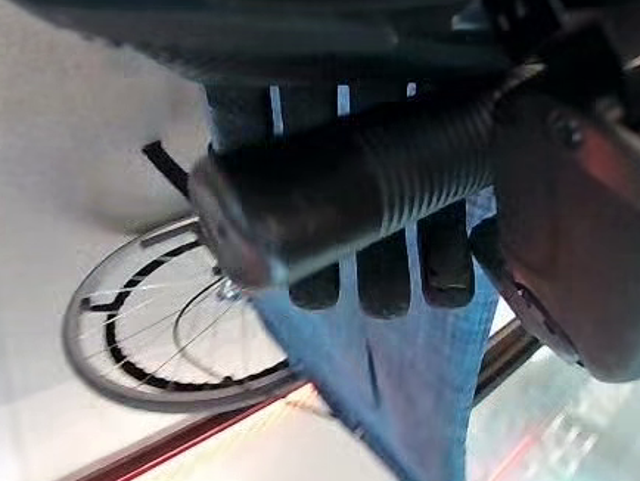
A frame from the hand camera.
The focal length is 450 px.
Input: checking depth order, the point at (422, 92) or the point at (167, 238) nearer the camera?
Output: the point at (422, 92)
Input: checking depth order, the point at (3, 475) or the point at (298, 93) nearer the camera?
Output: the point at (298, 93)
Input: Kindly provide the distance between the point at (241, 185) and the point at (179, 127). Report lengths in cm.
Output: 84.3cm
